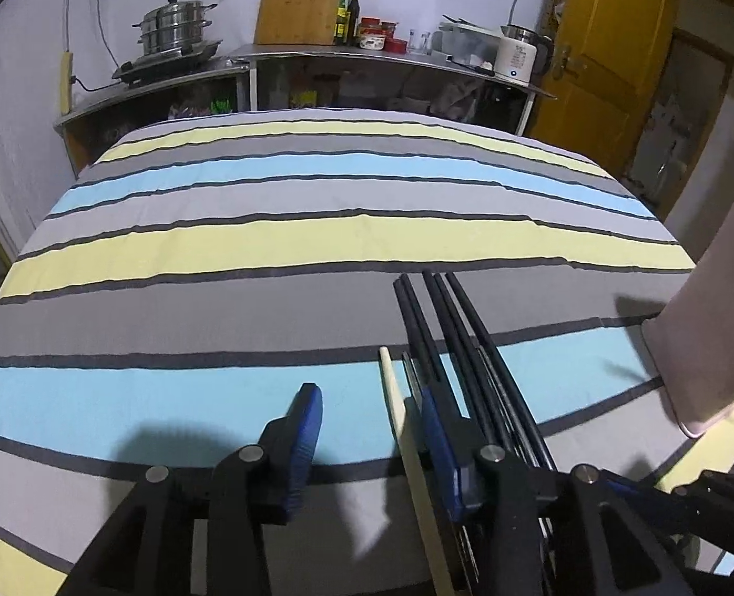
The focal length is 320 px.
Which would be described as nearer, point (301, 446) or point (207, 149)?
point (301, 446)

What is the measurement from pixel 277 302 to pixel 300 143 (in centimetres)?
20.2

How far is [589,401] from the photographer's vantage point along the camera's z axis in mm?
133

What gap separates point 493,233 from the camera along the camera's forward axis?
0.215m

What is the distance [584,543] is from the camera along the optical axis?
40 mm

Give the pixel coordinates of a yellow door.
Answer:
(610,46)

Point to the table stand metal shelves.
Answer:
(324,58)

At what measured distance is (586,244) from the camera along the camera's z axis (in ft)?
0.760

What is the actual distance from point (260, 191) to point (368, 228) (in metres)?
0.089

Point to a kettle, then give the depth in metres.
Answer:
(518, 54), 0.820 metres

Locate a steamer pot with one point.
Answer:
(175, 26)

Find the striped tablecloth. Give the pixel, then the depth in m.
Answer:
(273, 235), 0.188 m

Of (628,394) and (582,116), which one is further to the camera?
(582,116)

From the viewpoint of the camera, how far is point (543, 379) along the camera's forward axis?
0.461ft

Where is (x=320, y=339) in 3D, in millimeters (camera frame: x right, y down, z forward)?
(-21, 19, 144)

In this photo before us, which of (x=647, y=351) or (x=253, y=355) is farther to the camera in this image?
(x=647, y=351)

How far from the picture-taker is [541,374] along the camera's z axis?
0.142 metres

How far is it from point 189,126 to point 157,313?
0.304 metres

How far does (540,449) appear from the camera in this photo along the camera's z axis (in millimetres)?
112

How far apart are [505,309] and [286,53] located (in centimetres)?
101.0

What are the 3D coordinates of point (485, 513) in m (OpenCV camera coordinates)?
(0.029, 0.053, 0.063)

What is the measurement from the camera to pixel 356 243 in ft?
0.624
